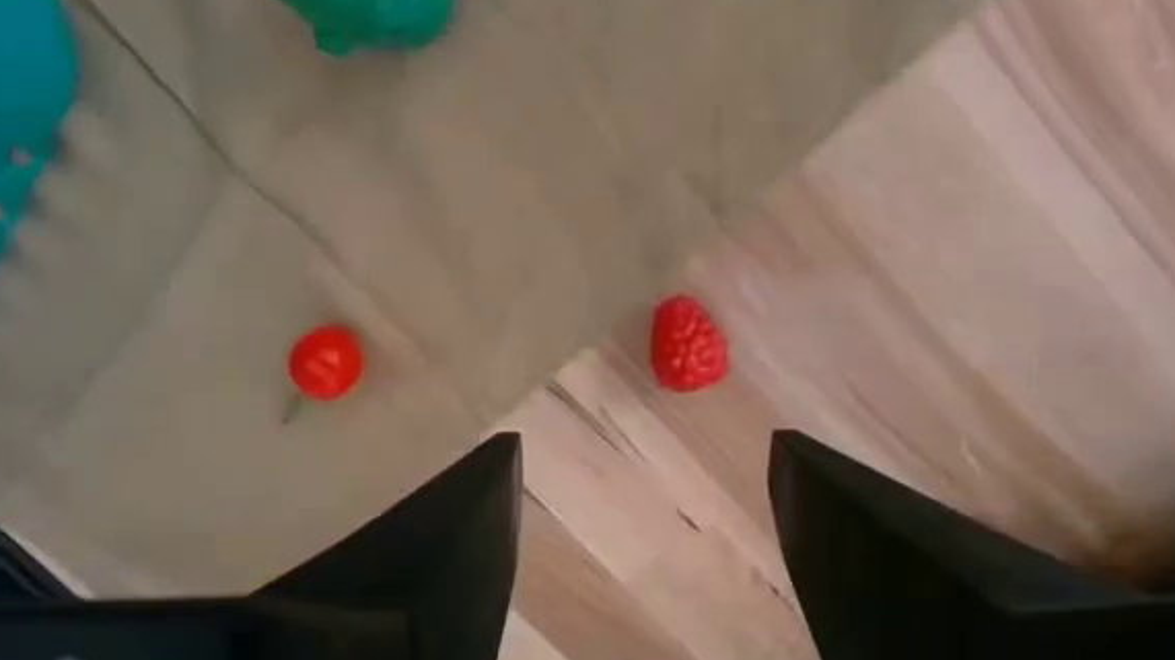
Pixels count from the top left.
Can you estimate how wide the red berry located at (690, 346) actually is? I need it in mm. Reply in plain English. The real width of the red berry located at (690, 346) is roughly 22 mm.
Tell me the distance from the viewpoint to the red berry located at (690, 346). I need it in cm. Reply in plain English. Relative to the camera, the red berry located at (690, 346) sits at a depth of 19.2 cm.
